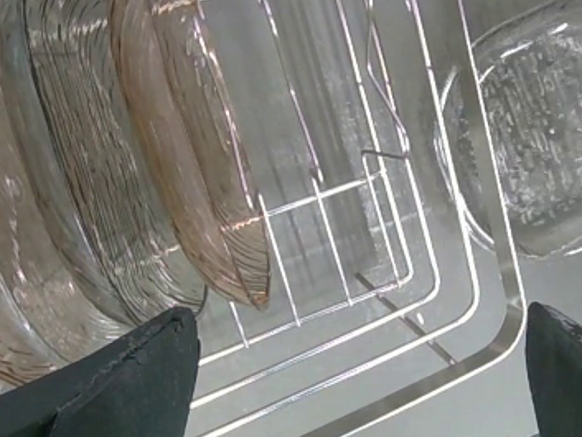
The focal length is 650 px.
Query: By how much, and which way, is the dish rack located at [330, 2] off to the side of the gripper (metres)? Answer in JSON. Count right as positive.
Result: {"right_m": -0.016}
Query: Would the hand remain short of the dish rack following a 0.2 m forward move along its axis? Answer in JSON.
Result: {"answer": true}
